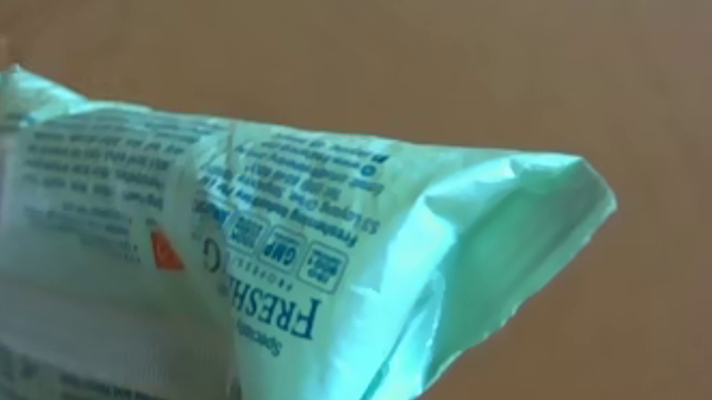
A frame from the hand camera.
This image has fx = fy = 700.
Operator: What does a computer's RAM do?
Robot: Temporarily holds data in use
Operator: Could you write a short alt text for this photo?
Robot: A crinkled pale green packet with printed text lies against a plain brown background.
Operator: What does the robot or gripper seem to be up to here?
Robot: Handling or inspecting a packet
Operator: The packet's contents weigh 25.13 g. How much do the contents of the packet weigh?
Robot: The packet's contents weigh 25.13 g.
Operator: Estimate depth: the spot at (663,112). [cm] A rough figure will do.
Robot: The spot at (663,112) sits about 33 centimeters away.
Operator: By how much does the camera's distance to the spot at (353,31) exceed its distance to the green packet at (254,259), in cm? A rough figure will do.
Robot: Roughly 20 centimeters.
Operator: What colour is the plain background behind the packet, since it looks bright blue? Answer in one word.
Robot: Brown
